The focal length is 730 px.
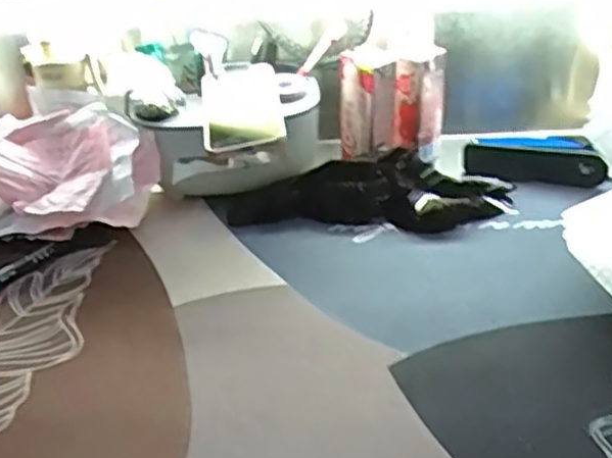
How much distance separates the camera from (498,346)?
60.5 centimetres

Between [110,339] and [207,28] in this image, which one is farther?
[207,28]

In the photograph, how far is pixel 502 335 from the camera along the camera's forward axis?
0.62 meters

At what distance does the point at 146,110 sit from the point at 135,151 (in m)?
0.06

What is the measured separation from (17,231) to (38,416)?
226 millimetres

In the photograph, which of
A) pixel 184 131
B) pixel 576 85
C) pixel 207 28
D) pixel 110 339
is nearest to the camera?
pixel 110 339

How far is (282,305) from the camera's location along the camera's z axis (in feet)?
2.16

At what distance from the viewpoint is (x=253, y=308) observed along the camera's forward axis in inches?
25.94

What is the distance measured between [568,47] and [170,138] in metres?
0.51

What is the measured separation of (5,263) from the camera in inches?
28.08

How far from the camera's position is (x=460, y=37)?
905 millimetres

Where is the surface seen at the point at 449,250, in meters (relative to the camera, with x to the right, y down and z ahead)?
(0.143, 0.021, 0.728)

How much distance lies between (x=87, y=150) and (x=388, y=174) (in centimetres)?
32.0

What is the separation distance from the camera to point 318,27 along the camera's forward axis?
94.8cm

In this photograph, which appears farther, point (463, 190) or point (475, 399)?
point (463, 190)

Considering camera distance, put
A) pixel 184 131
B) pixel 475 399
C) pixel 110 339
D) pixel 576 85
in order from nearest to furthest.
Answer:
pixel 475 399 < pixel 110 339 < pixel 184 131 < pixel 576 85

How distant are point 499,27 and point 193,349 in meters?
0.56

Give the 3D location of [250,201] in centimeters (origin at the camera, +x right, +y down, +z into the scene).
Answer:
(-6.0, -3.0, 79.8)

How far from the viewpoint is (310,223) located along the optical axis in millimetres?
781

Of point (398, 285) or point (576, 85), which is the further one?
point (576, 85)

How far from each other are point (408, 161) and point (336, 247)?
0.14m

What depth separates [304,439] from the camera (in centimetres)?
52.7

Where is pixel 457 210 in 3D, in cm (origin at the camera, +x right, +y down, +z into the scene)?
(16.1, -2.0, 77.5)
